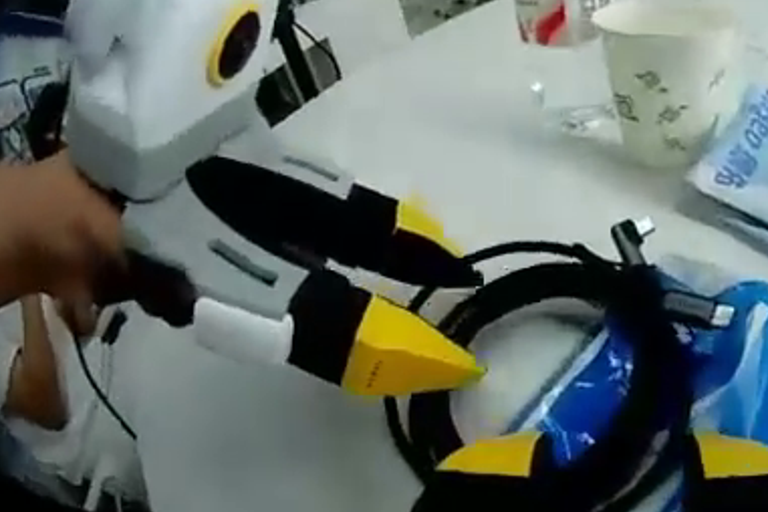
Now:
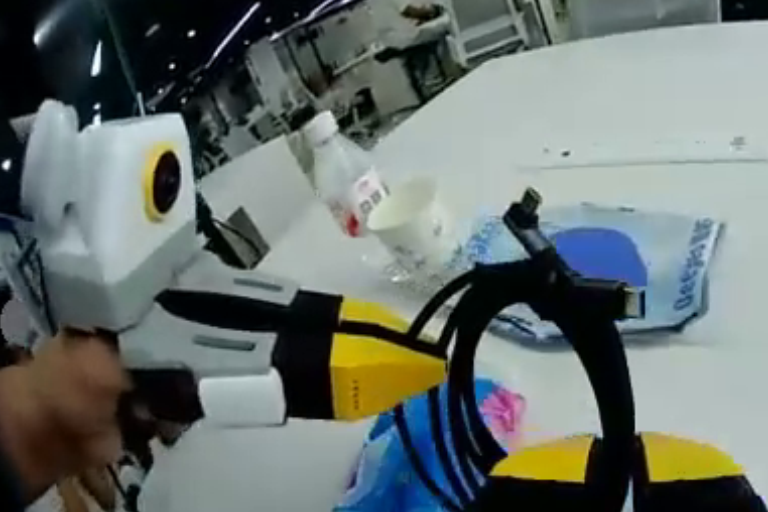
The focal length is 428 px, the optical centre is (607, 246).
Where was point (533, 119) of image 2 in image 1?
[751, 10]
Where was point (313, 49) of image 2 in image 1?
out of view
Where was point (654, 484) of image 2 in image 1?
on the gripper
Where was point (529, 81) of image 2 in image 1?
out of view
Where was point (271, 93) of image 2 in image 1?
out of view
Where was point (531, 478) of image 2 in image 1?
on the gripper
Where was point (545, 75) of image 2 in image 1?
out of view
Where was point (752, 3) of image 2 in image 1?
out of view
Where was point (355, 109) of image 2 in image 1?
out of view
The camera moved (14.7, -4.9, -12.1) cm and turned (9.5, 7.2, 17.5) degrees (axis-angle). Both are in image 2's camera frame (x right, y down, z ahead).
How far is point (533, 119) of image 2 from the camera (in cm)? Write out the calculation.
Same point in image 1: (751, 10)
Lens distortion: too large to triangulate
Depth by eye ≈ 62.5 cm
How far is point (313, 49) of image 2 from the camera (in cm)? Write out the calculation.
Same point in image 1: out of view, so can't triangulate
Depth by eye ≈ 407.1 cm
